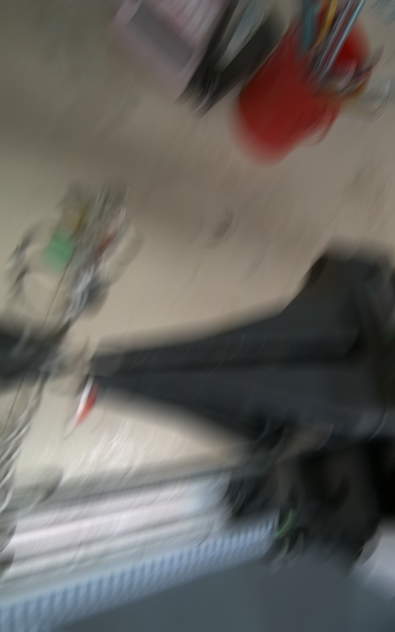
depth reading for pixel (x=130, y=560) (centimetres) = 35.4
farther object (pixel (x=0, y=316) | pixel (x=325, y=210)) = pixel (x=325, y=210)
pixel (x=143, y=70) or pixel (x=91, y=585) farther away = pixel (x=143, y=70)
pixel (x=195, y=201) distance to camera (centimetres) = 41.2
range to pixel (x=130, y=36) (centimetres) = 37.6
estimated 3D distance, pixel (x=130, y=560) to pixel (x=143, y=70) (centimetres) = 55.8
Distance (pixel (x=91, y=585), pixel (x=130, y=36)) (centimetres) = 59.0
